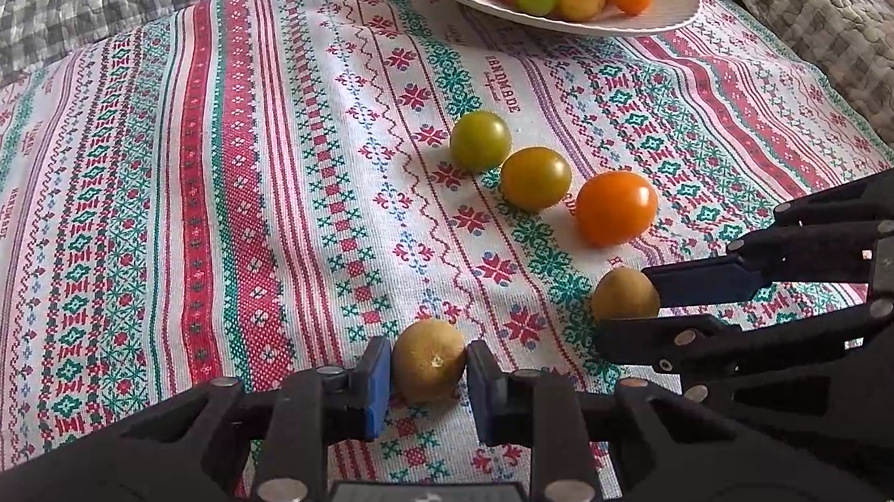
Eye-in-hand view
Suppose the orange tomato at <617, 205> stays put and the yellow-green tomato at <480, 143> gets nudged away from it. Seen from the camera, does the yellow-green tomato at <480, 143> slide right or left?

Left.

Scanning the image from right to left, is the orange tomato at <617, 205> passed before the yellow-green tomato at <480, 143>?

Yes.

